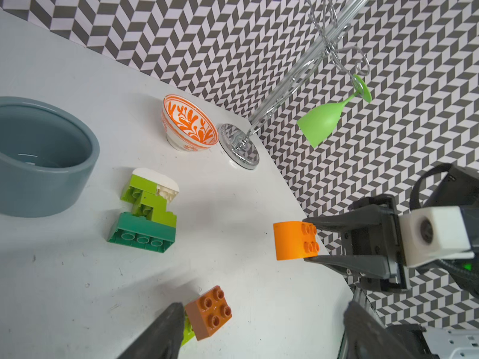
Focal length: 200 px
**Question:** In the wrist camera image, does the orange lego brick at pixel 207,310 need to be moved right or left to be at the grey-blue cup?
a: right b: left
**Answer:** b

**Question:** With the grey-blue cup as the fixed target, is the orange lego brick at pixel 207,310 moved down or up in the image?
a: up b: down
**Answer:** a

